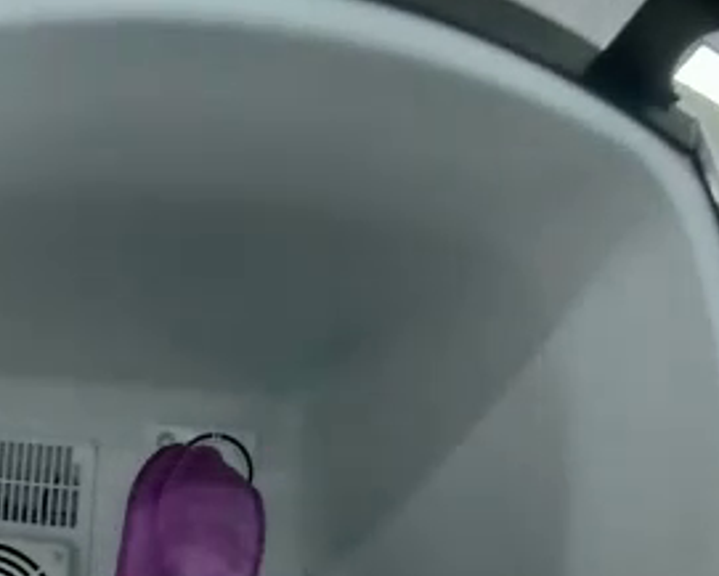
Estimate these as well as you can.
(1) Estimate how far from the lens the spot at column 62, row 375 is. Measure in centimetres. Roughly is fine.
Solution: 17 cm.
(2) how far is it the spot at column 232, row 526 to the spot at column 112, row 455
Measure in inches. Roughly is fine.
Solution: 5 in.
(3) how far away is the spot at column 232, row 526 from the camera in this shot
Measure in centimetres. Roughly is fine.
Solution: 9 cm.
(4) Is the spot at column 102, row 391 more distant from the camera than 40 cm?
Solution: No.
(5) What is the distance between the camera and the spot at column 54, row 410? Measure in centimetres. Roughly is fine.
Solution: 16 cm.
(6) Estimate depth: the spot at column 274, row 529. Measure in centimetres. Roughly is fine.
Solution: 18 cm.
